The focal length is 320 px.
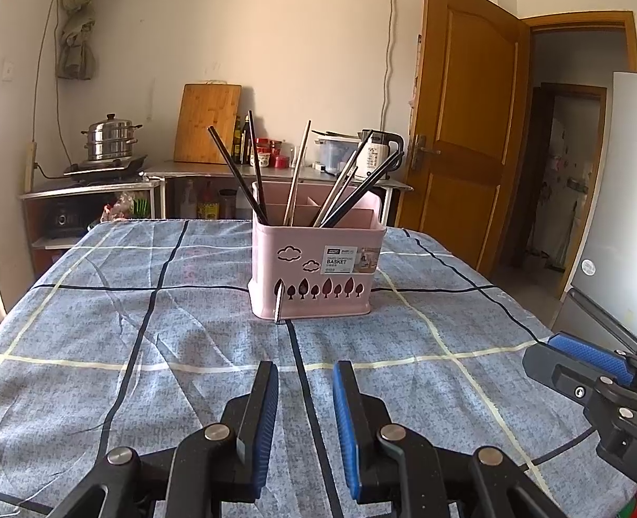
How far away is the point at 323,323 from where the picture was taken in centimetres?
36.1

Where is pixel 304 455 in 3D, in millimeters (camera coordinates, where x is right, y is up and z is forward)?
(-9, -139, 199)

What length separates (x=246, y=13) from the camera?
4.450ft

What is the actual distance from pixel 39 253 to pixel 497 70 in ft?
8.548

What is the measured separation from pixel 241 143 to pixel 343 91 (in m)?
0.643

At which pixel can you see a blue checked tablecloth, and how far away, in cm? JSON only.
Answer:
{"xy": [65, 350], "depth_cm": 24.3}

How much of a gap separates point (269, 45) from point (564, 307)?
1.812 metres

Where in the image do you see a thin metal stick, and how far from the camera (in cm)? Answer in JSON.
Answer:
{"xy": [279, 303], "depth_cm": 35.8}

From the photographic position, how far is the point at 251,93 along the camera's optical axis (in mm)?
1552

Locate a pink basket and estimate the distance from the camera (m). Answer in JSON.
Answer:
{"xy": [317, 270], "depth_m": 0.361}

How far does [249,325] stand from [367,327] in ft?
0.441

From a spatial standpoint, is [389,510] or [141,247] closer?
[389,510]

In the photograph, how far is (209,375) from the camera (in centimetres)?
26.1

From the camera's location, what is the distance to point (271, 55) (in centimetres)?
148.9

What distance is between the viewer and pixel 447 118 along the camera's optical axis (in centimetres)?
145.9

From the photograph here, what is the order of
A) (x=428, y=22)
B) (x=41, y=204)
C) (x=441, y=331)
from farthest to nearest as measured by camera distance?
(x=428, y=22) > (x=41, y=204) > (x=441, y=331)

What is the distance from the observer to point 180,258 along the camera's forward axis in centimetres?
48.3

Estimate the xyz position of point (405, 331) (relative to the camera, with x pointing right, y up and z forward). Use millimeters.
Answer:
(103, -84, 364)

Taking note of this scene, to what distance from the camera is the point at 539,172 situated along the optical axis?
8.840 feet
